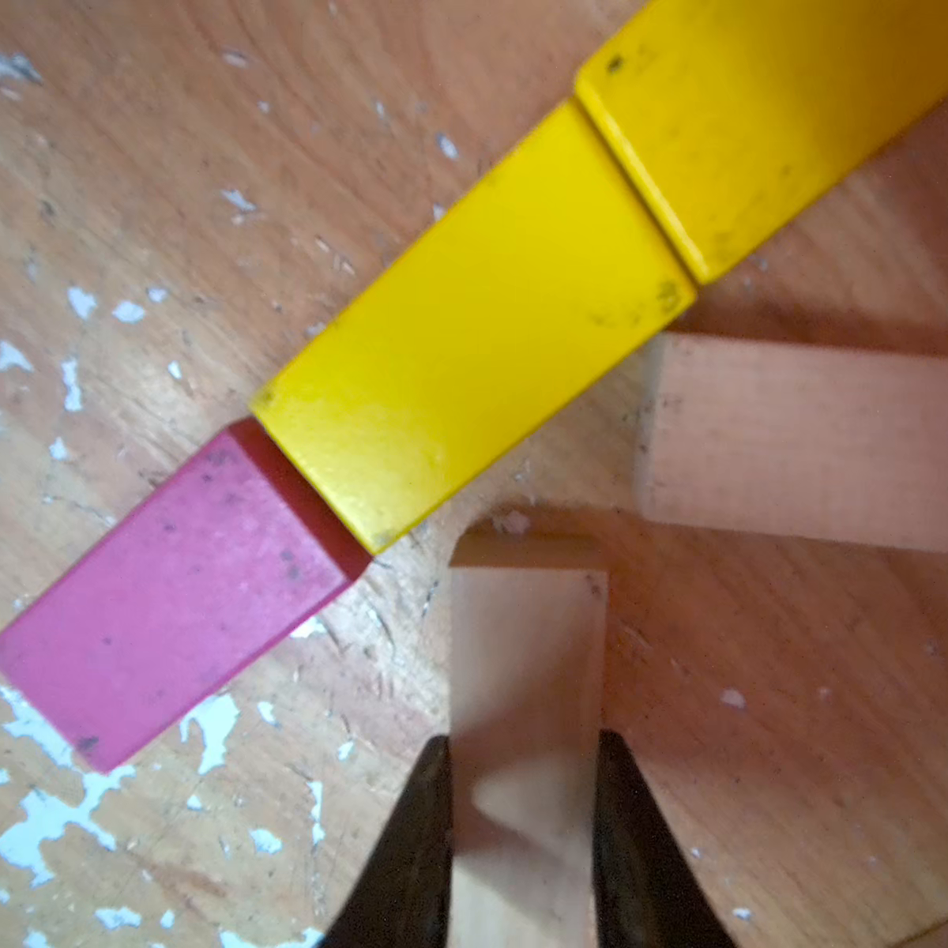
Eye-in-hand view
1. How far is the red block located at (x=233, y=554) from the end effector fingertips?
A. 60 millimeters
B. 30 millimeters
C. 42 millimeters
A
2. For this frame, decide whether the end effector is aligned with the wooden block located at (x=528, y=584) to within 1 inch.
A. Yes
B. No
B
